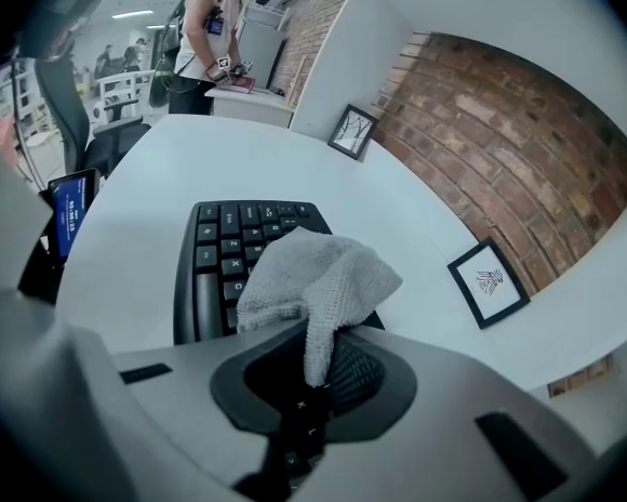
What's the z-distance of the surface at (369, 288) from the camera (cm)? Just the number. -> 11
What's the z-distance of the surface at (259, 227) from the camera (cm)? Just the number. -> 16
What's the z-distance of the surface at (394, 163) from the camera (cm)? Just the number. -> 40
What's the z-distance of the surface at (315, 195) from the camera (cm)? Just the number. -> 26
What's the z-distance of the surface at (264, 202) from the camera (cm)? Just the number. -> 18
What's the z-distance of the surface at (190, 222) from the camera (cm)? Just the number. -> 14
